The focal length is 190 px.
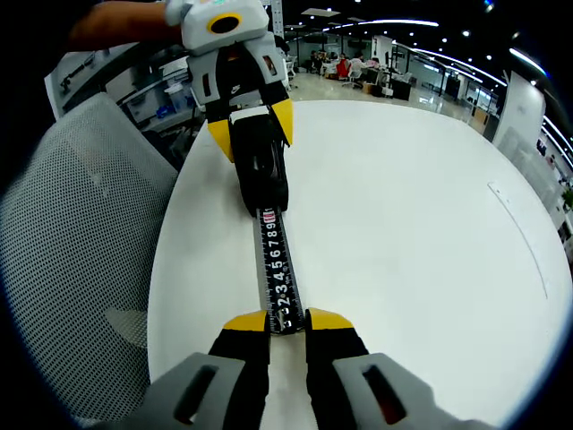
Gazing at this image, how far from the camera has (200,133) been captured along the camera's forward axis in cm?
37.3

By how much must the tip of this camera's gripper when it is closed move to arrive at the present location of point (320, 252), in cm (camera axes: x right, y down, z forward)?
(2.3, -3.6, 3.5)

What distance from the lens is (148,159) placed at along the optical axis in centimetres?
21.3

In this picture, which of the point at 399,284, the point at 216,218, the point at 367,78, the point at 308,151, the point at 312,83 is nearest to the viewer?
the point at 399,284

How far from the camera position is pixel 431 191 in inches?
8.11

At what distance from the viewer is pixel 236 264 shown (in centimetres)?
15.7

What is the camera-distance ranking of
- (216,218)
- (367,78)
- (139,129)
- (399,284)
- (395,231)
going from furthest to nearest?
(367,78), (139,129), (216,218), (395,231), (399,284)

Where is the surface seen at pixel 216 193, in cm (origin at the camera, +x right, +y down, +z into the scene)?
(-9.1, -3.6, 22.1)

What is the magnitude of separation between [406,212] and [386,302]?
0.356 feet

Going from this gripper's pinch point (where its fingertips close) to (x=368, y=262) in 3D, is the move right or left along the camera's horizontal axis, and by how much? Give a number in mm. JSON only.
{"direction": "right", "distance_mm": 64}

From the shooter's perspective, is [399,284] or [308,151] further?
[308,151]

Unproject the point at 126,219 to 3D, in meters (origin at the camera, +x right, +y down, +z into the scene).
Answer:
(-0.203, -0.003, 0.172)

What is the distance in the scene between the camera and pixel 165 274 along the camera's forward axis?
0.497ft

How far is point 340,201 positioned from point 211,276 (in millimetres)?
150

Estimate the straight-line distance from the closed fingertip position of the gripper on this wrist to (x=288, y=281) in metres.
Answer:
0.02

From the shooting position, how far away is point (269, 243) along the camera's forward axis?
152 millimetres

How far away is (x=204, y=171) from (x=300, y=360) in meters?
0.27

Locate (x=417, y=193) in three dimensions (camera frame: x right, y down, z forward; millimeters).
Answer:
(167, -37, 203)

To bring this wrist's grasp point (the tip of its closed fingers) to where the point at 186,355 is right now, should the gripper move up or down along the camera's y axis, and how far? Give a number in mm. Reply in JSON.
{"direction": "down", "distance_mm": 42}

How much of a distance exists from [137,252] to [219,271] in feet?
0.42

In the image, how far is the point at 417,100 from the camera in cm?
311.4

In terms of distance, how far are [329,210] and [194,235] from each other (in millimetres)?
142

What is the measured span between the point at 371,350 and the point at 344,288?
0.183 feet

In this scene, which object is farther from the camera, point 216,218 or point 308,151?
point 308,151

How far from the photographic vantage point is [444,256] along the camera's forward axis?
0.14 metres

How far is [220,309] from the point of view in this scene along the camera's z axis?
13.1cm
